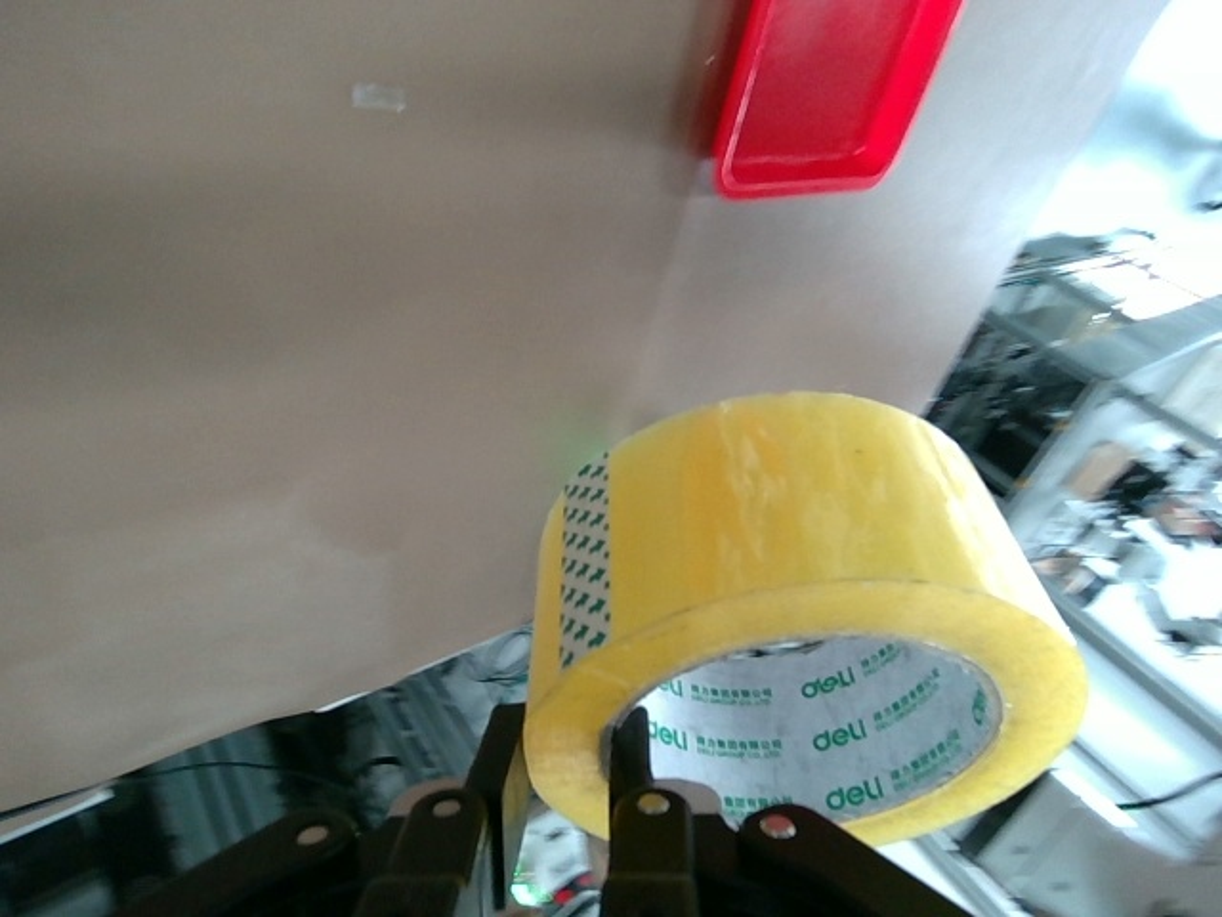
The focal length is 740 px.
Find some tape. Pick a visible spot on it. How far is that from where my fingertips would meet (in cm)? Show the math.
Where the fingertips would meet: pixel (570, 746), depth ≈ 16.4 cm
Tape: pixel (795, 574), depth ≈ 11.0 cm
Ahead = object depth - fingertip depth = 11.0 - 16.4 = -5.4 cm
Right of the fingertips ≈ 3.7 cm
Down from the fingertips ≈ -4.6 cm
Distance = sqrt(ahead^2 + right^2 + down^2) = sqrt((-5.4)^2 + 3.7^2 + (-4.6)^2) = 8.0 cm
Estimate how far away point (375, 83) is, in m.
0.443
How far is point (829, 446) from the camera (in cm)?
12.7
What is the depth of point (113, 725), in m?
0.634
